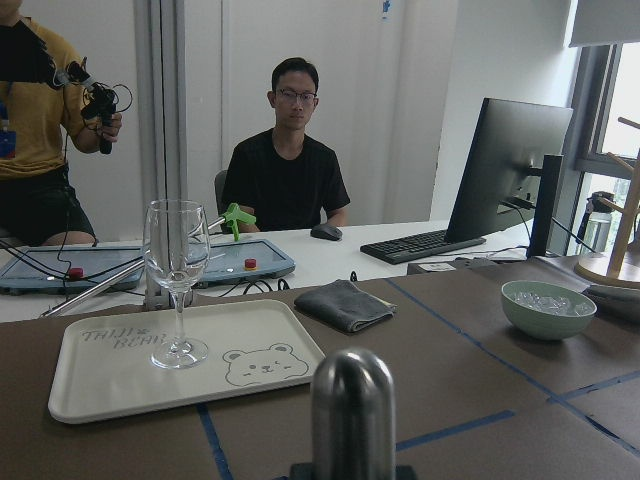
| depth at the spot at <55, 177> | 5.2 feet |
| estimated depth of the spot at <325, 257> | 4.3 feet |
| dist the spot at <325, 257> to the spot at <55, 177> | 3.3 feet |
| the spot at <85, 142> z distance from camera | 5.4 feet |
| range the spot at <131, 388> to the spot at <23, 207> | 3.9 feet |
| the spot at <282, 140> z-depth | 6.1 feet |
